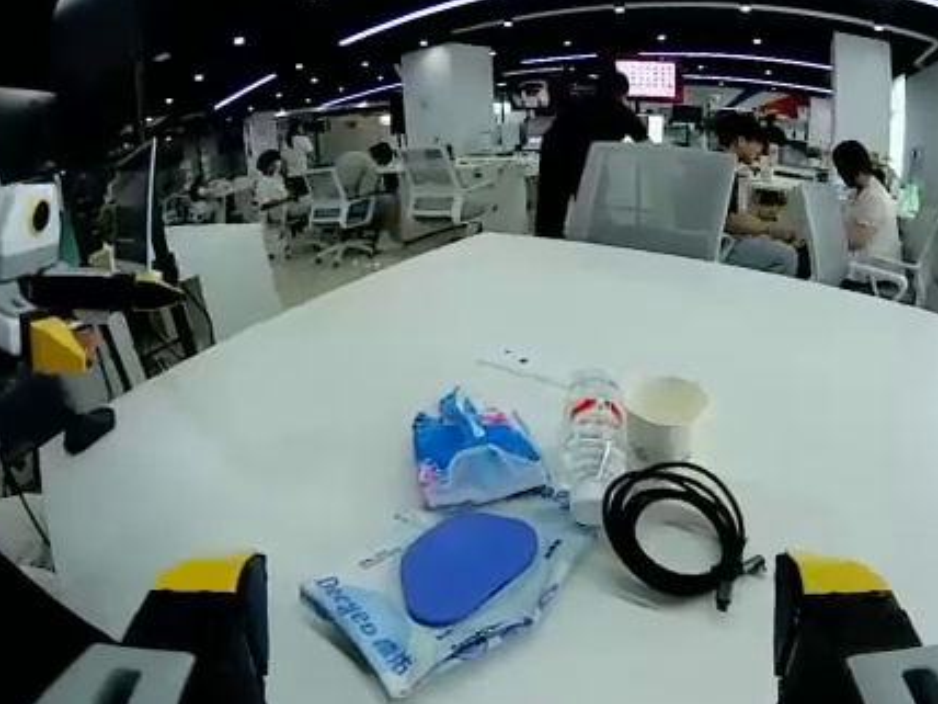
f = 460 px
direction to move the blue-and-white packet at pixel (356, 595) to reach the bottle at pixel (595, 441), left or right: right
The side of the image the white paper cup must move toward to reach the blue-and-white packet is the left.
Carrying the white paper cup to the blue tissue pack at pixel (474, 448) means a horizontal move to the left in the frame.
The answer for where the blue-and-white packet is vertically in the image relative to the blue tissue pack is down.
